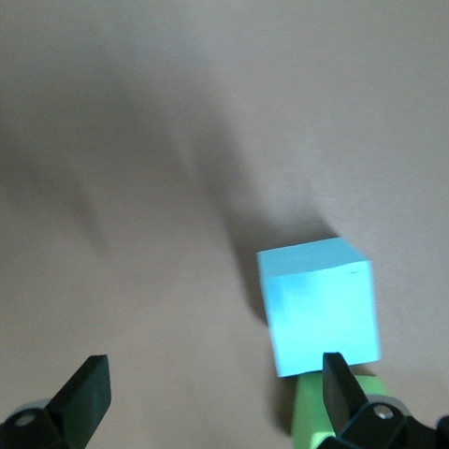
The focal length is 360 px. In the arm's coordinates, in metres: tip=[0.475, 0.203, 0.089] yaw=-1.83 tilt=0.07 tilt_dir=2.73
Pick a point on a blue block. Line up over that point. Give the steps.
Blue block: pixel (316, 282)
Where the gripper would land: (225, 285)
Error right in the image ≈ 0.052 m
Error up in the image ≈ 0.023 m
Image right, in the arm's axes = (cos(yaw), sin(yaw)) = (cos(-1.83), sin(-1.83)) = (-0.256, -0.967)
Image up, in the arm's axes = (-sin(yaw), cos(yaw)) = (0.967, -0.256)
Move = error right × image right + error up × image up = 0.052 × (-0.256, -0.967) + 0.023 × (0.967, -0.256) = (0.009, -0.056) m
Goal = tip + move = (0.475, 0.203) + (0.009, -0.056) = (0.484, 0.147) m
Length of the move = √(0.009² + (-0.056)²) = 0.057 m
Lined up before moving (within 0.02 m)? 0.057 ≥ 0.02, so no
